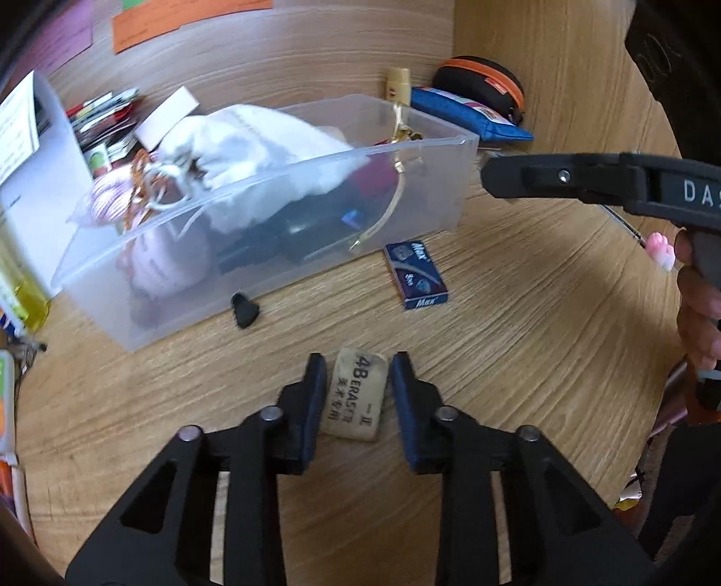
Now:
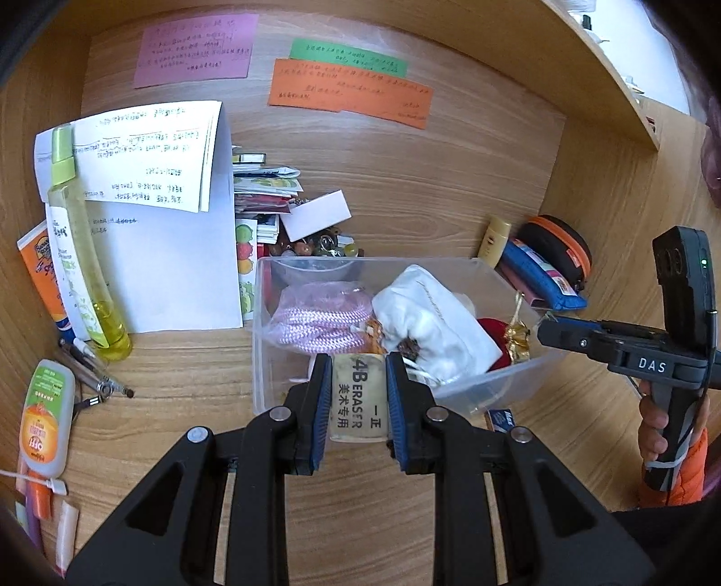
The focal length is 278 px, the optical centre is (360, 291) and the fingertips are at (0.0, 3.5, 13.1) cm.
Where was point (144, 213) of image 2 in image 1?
[19, 184]
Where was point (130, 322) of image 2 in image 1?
[45, 289]
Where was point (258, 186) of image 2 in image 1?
[103, 116]
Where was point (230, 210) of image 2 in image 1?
[74, 144]
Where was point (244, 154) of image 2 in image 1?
[97, 99]
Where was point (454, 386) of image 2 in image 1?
[242, 186]
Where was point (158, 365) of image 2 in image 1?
[63, 313]
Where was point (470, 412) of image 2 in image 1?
[348, 250]
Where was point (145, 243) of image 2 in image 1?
[30, 210]
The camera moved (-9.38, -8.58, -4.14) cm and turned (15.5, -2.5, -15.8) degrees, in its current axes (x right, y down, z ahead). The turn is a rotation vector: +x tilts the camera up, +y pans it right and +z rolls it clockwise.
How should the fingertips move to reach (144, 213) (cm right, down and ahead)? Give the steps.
Same point in image 1: (19, 184)
Lens distortion: too large to triangulate
Depth ≈ 17.1 cm
Right of the camera ≈ -17.9 cm
Down from the camera ≈ -6.5 cm
Offset = (right, down, depth) − fingertips = (-17.9, -6.5, 17.1) − (0.0, 3.5, 13.1) = (-17.9, -10.0, 4.0) cm
Would the fingertips close on that exact spot? no
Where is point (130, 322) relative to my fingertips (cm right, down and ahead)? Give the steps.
Same point in image 1: (45, 289)
Lens distortion: too large to triangulate
Depth ≈ 21.3 cm
Right of the camera ≈ -23.9 cm
Down from the camera ≈ 3.2 cm
Offset = (right, down, depth) − fingertips = (-23.9, 3.2, 21.3) − (0.0, 3.5, 13.1) = (-23.9, -0.3, 8.2) cm
Would the fingertips close on that exact spot? no
